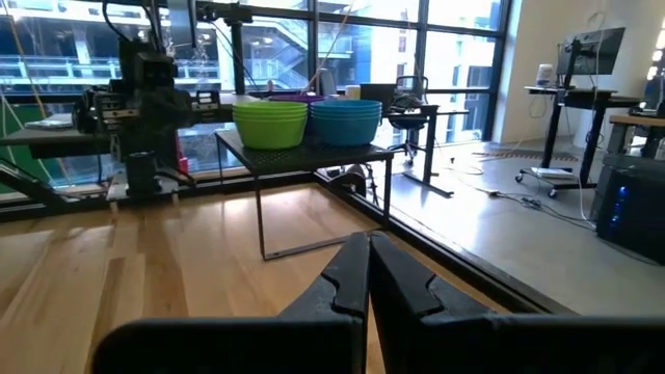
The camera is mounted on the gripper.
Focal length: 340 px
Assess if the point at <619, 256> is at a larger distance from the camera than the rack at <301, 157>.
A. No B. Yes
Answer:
B
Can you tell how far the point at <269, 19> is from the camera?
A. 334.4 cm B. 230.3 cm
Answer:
A
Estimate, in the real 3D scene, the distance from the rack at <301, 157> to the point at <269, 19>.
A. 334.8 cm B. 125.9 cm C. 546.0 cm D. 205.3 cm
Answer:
A
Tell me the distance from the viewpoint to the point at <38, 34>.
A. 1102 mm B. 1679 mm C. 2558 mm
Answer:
C
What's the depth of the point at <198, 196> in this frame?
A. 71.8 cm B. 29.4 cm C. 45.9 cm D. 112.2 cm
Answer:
A
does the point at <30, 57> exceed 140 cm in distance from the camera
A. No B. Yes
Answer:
B
